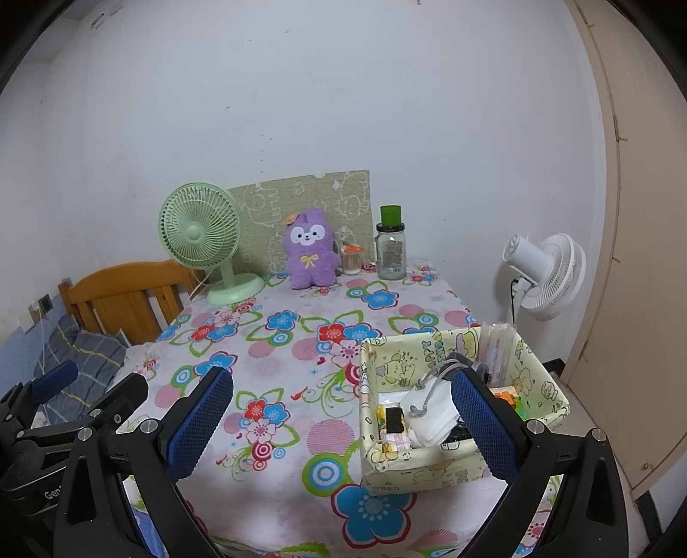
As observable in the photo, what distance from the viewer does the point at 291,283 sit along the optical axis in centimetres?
67.9

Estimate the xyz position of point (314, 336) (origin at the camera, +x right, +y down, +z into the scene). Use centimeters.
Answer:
(-4.9, 7.8, 48.5)

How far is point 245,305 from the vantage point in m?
0.628

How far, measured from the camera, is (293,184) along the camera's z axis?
0.696m

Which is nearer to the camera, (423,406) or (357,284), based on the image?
(423,406)

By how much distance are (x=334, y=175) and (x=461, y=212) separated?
40.4 cm

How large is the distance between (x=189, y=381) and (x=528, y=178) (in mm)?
1093

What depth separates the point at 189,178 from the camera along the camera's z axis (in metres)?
0.662

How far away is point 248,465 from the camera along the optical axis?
25.2 cm

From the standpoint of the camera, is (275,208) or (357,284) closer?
(357,284)

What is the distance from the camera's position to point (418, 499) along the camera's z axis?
198 millimetres

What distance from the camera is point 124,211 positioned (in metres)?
0.679

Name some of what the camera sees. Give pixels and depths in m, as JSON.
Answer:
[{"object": "yellow cartoon-print box", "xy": [454, 465], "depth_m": 0.167}, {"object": "white floor fan", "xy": [545, 274], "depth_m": 0.609}]

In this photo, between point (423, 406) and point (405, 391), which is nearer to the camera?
point (423, 406)

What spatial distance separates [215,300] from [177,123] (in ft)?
1.913

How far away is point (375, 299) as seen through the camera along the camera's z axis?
23.17 inches

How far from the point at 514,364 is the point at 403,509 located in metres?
0.204

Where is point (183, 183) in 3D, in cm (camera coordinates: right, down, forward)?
(-49.3, -34.7, 66.7)
